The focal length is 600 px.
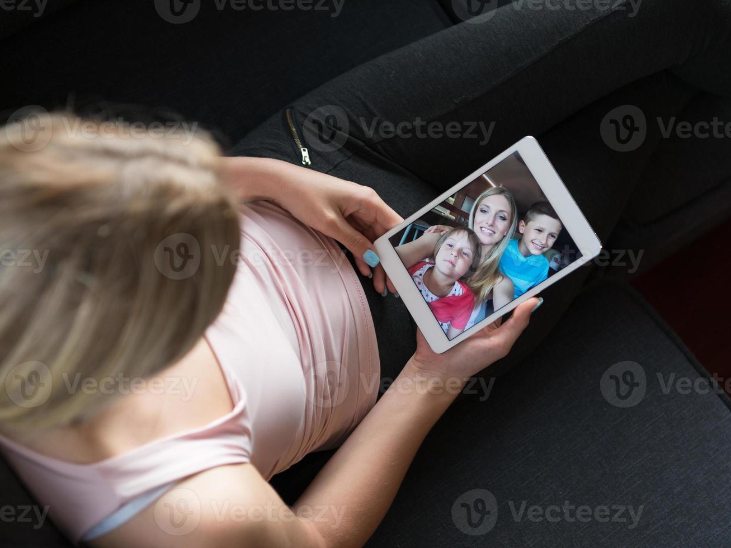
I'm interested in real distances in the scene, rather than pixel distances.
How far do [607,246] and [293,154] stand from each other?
64cm

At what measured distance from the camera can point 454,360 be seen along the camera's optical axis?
2.91 ft

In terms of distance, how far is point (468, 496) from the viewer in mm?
947

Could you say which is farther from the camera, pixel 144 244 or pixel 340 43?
pixel 340 43

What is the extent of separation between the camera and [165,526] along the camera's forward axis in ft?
1.91

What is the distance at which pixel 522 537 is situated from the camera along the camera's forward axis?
36.2 inches

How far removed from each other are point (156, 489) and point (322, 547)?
25 centimetres

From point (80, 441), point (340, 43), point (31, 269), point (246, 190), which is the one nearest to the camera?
point (31, 269)

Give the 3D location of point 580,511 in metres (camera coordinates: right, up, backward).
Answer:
(0.33, -0.37, -0.94)

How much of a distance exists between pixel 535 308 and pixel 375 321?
0.25 m

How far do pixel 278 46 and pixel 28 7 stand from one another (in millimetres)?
441

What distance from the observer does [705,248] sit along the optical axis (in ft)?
4.89

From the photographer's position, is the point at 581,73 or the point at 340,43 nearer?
the point at 581,73

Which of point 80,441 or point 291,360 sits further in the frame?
point 291,360

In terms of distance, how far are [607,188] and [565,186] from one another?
0.55 feet

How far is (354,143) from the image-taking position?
956 mm

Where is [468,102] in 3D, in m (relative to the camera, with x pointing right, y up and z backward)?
(0.16, 0.27, -0.96)

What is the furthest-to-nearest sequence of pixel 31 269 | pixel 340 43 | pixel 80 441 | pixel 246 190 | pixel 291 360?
1. pixel 340 43
2. pixel 246 190
3. pixel 291 360
4. pixel 80 441
5. pixel 31 269

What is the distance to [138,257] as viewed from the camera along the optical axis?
48 centimetres

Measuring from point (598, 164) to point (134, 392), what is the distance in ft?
2.62

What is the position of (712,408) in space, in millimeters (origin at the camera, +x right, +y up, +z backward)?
(577, -224, -1000)

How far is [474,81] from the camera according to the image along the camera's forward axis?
0.95 m

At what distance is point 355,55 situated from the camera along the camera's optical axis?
120cm
